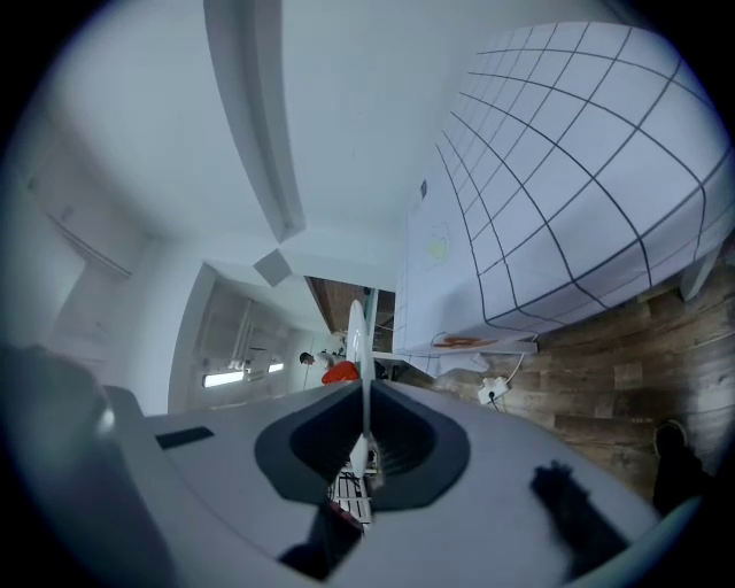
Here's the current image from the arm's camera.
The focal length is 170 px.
Looking through the camera, the strawberry at (339, 373) is about 147mm away.
The picture puts point (456, 392) at a depth of 1168mm.
Comparing how far point (217, 256) and point (489, 333) are from the camera, the nearer is point (489, 333).
